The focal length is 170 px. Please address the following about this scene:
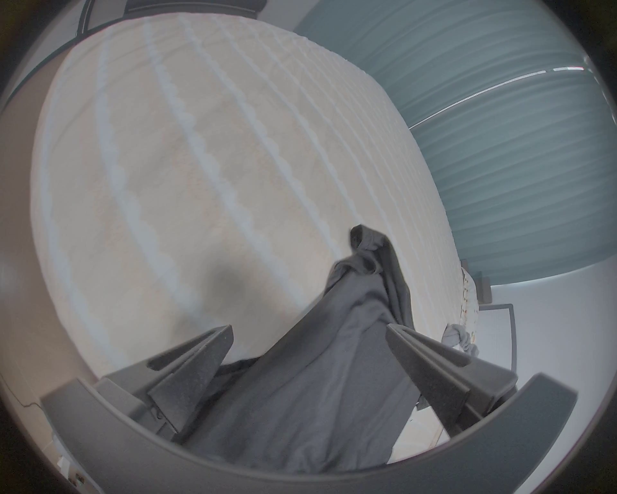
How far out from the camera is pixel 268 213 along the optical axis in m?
0.159

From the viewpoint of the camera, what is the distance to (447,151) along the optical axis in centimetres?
96.7

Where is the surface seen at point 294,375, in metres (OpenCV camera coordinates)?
(-0.013, 0.120, 0.131)

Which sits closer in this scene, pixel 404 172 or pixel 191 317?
pixel 191 317

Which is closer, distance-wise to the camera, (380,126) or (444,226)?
(380,126)

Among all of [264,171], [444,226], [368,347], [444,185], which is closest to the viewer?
[264,171]

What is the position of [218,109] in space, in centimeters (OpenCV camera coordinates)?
(-9.9, -15.1, 13.7)

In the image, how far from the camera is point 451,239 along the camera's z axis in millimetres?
908

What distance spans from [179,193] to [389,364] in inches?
13.90

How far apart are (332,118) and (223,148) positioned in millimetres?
233

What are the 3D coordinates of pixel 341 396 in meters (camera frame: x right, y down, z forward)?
(0.041, 0.181, 0.157)

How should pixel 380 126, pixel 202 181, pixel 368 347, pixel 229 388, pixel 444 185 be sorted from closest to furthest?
pixel 229 388 < pixel 202 181 < pixel 368 347 < pixel 380 126 < pixel 444 185

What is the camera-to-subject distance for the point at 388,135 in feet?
1.528

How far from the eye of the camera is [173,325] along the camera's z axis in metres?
0.095

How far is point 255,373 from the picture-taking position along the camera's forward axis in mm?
113

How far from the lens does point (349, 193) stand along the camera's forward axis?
245 mm

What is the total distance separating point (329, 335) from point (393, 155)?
0.507 m

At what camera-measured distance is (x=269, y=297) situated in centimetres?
14.4

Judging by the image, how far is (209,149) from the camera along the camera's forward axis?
130mm

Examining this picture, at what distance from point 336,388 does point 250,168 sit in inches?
10.26

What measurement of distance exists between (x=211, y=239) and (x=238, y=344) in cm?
8.9

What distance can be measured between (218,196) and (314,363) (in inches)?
7.15
